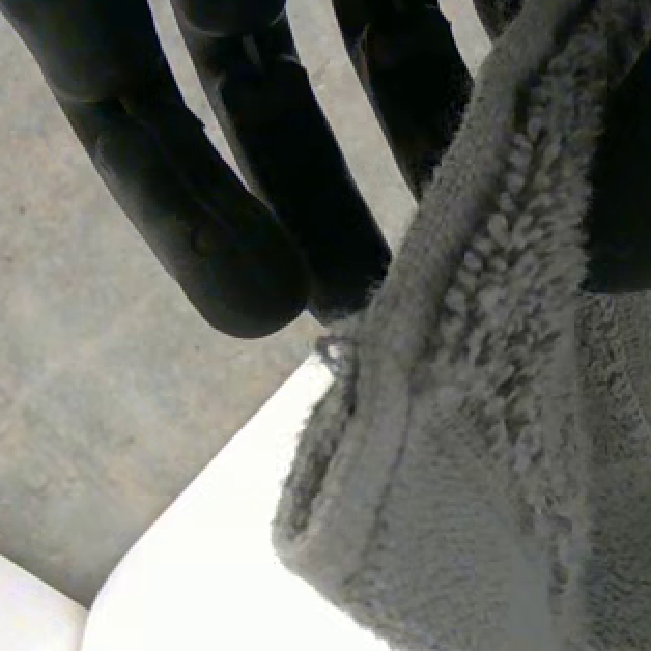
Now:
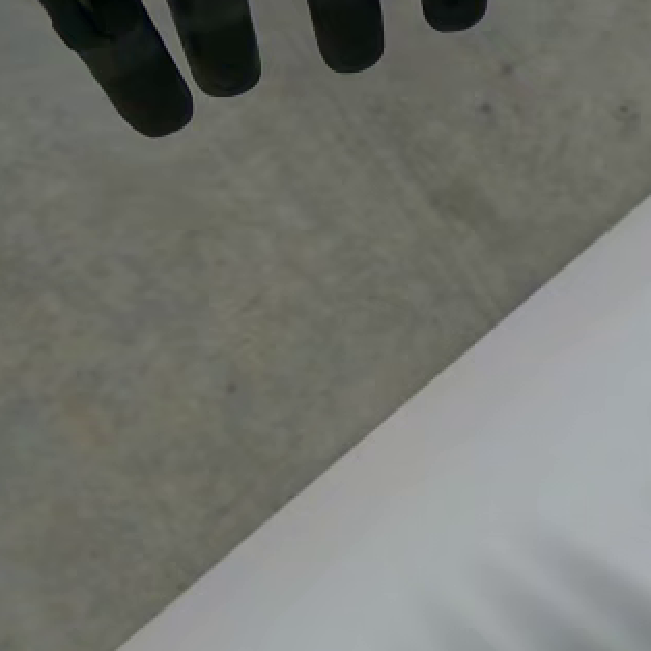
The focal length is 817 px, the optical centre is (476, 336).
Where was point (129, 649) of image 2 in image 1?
[246, 435]
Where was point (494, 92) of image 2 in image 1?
out of view
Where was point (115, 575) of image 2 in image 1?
[220, 368]
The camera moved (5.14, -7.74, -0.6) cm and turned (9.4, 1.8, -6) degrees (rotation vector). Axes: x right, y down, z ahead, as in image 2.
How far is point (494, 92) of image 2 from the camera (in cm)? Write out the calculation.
Same point in image 1: out of view, so can't triangulate
Depth by eye ≈ 69.8 cm
